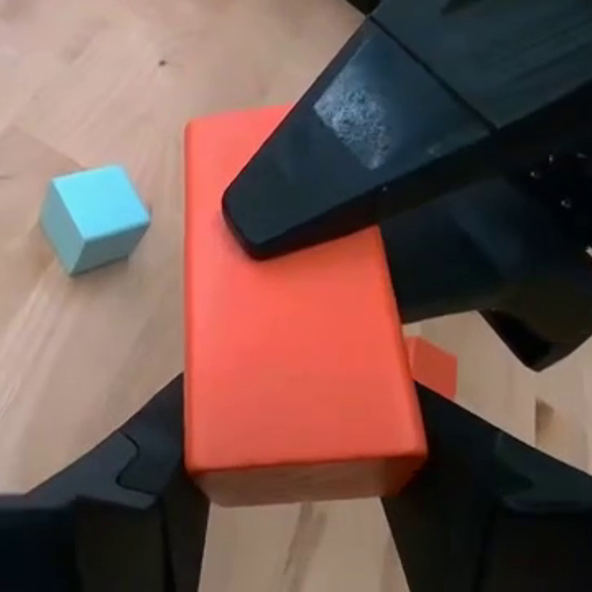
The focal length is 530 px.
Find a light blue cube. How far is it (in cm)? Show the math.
Position in the image: (94, 217)
Opposite edges: (44, 234), (140, 199)
Span in the image = sqrt((140 - 44)^2 + (234 - 199)^2) = 102 px
Actual span: about 4.2 cm
Depth = focal length * actual span / span in the image = 530 * 4.2 / 102 = 21.8 cm
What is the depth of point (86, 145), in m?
0.249
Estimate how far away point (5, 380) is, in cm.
19.2
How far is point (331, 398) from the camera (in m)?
0.070
